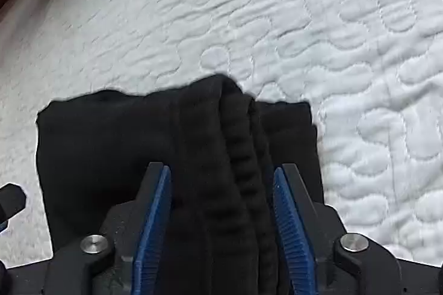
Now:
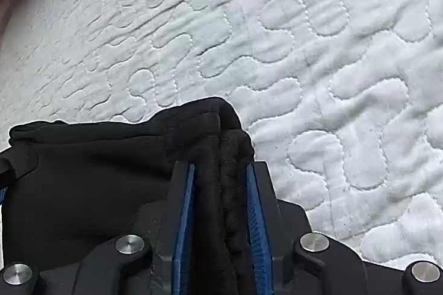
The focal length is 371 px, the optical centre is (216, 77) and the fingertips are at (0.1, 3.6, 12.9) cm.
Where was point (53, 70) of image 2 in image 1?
[115, 40]
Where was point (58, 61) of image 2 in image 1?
[121, 31]
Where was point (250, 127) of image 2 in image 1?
[322, 102]
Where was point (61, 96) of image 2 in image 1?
[123, 64]
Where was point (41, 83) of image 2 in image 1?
[98, 52]
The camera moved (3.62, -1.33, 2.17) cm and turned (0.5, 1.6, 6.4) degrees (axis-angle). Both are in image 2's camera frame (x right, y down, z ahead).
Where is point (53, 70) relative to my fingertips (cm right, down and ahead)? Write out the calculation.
Same point in image 1: (115, 40)
Lens distortion: too large to triangulate
Depth by eye: about 29.3 cm
Right of the camera: about -13.8 cm
Down from the camera: about -0.6 cm
Offset = (right, down, depth) - fingertips = (-13.8, -0.6, 29.3) - (0.1, 3.6, 12.9) = (-13.9, -4.2, 16.4) cm
Would the fingertips close on that exact spot? no
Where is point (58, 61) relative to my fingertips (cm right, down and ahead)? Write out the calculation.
Same point in image 1: (121, 31)
Lens distortion: too large to triangulate
Depth by eye: about 29.3 cm
Right of the camera: about -13.4 cm
Down from the camera: about -1.3 cm
Offset = (right, down, depth) - fingertips = (-13.4, -1.3, 29.3) - (0.1, 3.6, 12.9) = (-13.5, -4.9, 16.4) cm
Would the fingertips close on that exact spot? no
